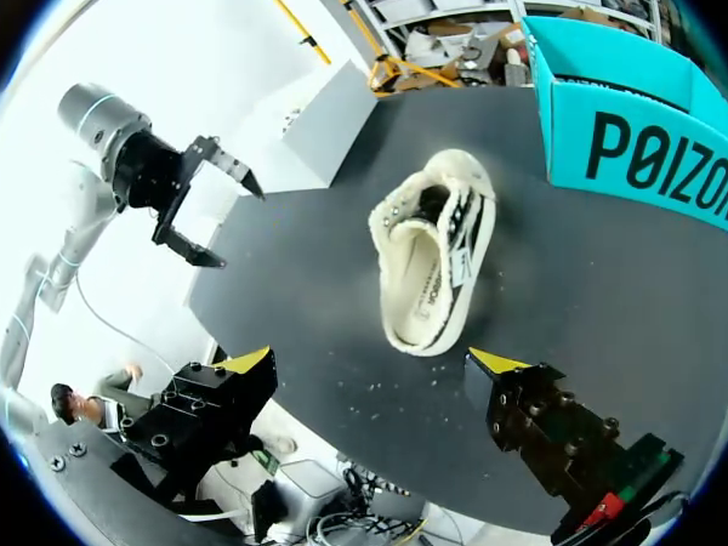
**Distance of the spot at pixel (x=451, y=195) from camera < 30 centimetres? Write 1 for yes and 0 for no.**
1

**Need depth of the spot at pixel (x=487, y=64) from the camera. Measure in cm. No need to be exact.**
100 centimetres

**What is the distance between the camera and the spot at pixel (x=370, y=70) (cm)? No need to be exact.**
174 centimetres

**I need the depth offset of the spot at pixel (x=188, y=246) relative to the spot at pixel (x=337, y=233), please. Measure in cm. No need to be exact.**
-17 centimetres

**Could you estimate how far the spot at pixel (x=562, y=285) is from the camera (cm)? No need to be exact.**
21 centimetres

